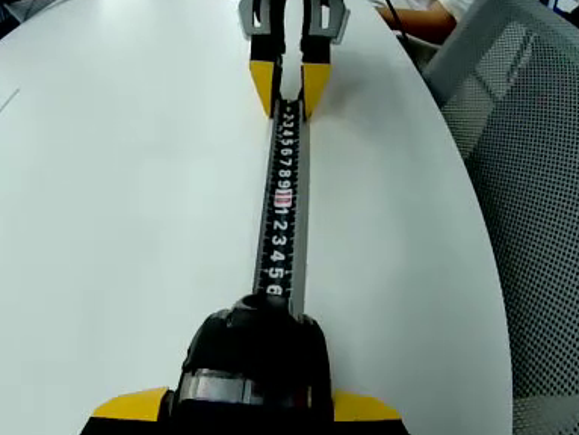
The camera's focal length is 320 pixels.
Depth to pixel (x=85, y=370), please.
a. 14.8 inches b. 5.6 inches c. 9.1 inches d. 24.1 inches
b
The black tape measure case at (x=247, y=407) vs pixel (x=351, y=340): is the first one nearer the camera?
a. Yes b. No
a
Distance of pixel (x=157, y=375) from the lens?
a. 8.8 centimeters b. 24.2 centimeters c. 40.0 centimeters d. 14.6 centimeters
d
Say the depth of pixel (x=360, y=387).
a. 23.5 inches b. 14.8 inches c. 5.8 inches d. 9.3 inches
c
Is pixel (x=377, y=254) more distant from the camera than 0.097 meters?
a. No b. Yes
b
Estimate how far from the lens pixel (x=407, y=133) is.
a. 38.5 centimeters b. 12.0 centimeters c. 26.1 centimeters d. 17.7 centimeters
c
